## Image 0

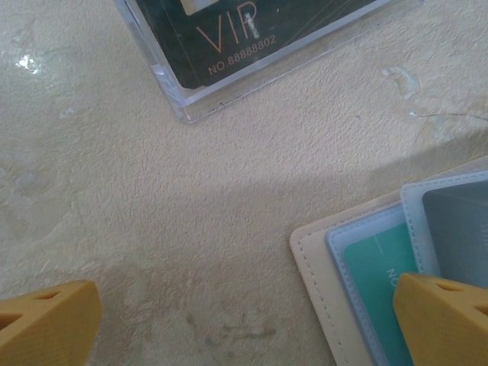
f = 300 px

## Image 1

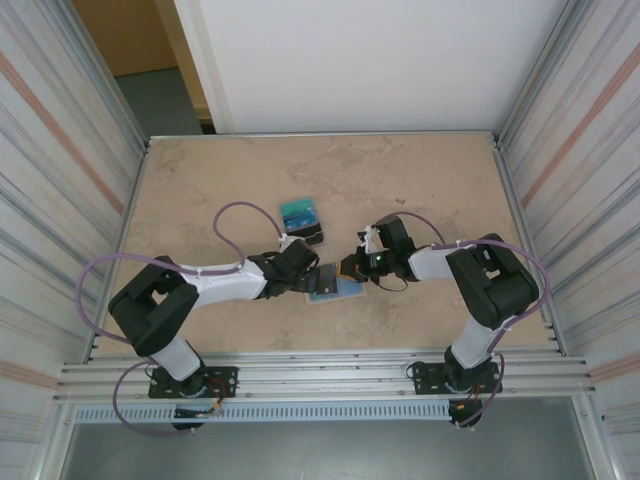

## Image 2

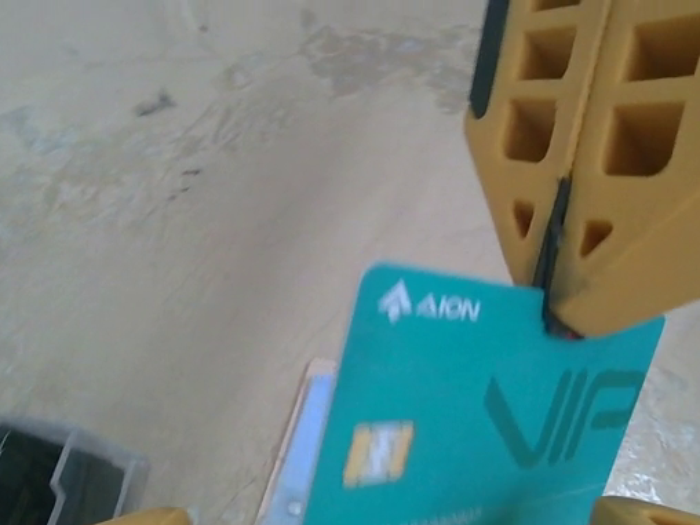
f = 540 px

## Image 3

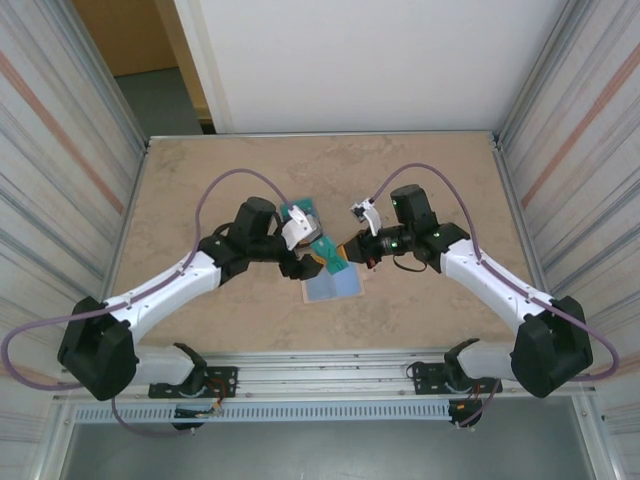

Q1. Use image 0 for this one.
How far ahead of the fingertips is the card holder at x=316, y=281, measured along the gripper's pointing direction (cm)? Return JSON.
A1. {"answer_cm": 0.9}

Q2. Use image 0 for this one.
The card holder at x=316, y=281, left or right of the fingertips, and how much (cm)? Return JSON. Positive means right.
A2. {"right_cm": 2.6}

